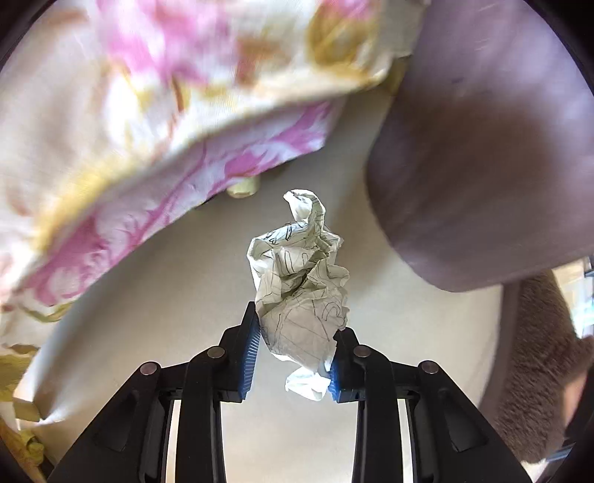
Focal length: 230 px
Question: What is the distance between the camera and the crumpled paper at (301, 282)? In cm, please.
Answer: Roughly 11.3cm

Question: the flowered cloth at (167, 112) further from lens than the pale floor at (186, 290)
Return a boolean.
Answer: False

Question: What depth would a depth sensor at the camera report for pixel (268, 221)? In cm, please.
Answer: Roughly 18.3cm

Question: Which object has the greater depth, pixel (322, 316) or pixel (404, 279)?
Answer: Pixel (404, 279)

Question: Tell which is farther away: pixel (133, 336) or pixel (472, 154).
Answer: Pixel (133, 336)

